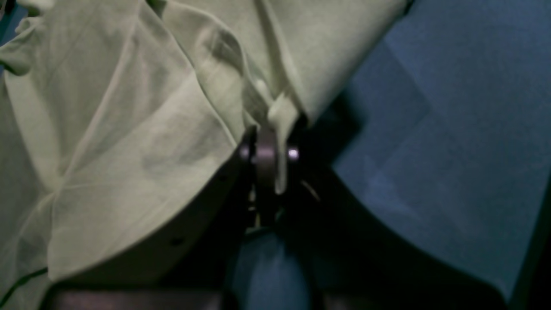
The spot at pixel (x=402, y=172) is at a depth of 100mm.
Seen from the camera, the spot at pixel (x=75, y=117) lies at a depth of 182mm.
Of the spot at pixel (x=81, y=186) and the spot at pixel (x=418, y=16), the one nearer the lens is the spot at pixel (x=418, y=16).
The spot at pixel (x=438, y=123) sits 95mm from the camera.
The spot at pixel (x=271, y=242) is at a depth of 125mm.
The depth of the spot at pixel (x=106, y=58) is 171mm.
